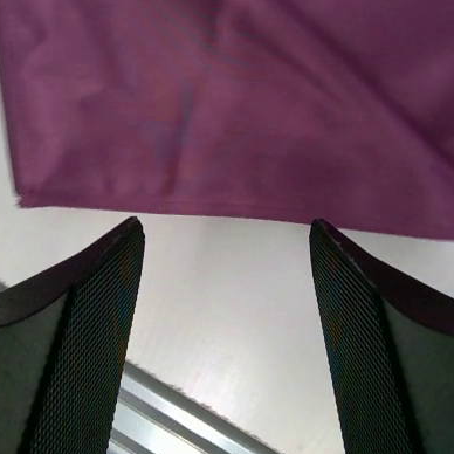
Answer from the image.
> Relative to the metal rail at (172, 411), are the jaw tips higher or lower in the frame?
higher
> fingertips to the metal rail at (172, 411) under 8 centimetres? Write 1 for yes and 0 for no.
0
